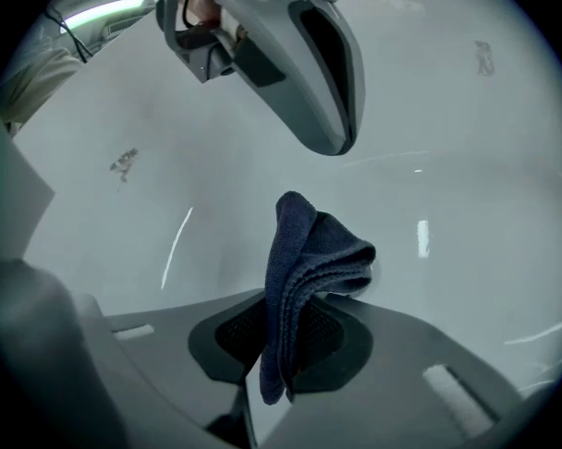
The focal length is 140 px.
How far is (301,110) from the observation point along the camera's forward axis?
5.5cm

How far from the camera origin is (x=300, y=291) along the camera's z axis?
0.088 meters

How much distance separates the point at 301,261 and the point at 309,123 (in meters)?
0.084

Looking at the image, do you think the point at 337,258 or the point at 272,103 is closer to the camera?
the point at 272,103

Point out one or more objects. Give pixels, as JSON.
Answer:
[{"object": "dark blue cloth", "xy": [314, 249]}]

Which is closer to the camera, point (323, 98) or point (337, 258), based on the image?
point (323, 98)

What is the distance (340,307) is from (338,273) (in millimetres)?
28

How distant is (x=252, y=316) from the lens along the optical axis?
8.0cm

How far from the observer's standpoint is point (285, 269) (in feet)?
0.300

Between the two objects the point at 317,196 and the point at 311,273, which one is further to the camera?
the point at 317,196

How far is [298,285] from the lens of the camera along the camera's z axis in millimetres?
88

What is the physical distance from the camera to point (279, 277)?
0.297 feet

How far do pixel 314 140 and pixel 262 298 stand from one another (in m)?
0.105

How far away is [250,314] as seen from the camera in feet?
0.256

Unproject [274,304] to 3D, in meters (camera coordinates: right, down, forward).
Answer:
(-0.004, 0.055, 0.088)

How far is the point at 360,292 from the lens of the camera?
0.143 metres

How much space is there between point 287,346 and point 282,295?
3.5 centimetres

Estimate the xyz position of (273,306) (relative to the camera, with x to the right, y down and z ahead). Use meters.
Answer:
(-0.006, 0.056, 0.088)
